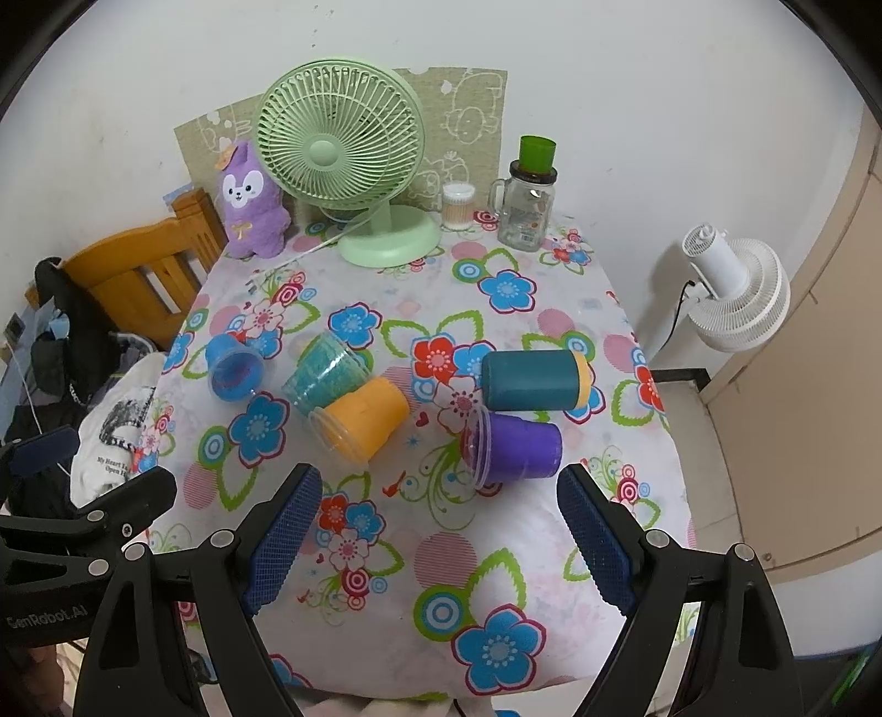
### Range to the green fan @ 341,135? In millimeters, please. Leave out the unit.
284

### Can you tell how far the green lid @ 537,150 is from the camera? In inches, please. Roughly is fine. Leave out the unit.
15

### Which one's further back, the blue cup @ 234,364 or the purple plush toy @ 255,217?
purple plush toy

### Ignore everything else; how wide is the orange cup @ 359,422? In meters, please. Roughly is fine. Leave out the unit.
0.06

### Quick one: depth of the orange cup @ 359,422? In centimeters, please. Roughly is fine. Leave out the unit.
29

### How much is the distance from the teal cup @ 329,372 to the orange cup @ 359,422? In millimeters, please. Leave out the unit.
68

